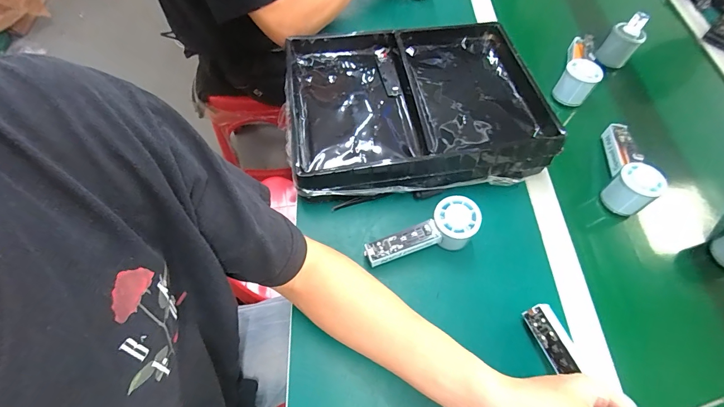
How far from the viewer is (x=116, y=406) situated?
9.27 inches

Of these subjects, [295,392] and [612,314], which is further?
[612,314]

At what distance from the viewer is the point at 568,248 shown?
499 mm

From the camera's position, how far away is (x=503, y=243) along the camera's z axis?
491 mm

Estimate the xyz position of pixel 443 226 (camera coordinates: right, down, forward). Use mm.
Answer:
(103, 29, 446)

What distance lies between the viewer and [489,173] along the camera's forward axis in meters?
0.511

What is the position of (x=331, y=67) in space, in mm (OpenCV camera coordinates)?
(-52, -233, 610)

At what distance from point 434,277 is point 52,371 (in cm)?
38.8

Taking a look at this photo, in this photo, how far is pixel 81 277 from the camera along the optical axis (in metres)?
0.206

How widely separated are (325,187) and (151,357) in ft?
0.906

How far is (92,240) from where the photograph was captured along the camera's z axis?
21.7 cm

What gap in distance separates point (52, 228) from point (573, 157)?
2.297 ft

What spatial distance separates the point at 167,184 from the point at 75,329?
3.96 inches

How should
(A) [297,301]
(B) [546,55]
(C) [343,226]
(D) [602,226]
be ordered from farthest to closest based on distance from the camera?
(B) [546,55], (D) [602,226], (C) [343,226], (A) [297,301]

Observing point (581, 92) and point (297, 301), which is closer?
point (297, 301)

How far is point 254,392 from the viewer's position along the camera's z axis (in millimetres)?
521

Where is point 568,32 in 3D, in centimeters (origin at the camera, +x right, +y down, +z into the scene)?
(79.7, -66.2, 137.1)

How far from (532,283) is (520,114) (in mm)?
256

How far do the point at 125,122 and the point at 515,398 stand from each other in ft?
1.143

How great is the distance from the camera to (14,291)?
16.7 cm

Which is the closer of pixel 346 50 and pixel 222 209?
pixel 222 209

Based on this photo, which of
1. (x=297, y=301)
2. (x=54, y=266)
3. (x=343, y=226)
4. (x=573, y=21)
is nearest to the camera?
(x=54, y=266)

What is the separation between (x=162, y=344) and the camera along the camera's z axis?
0.906ft
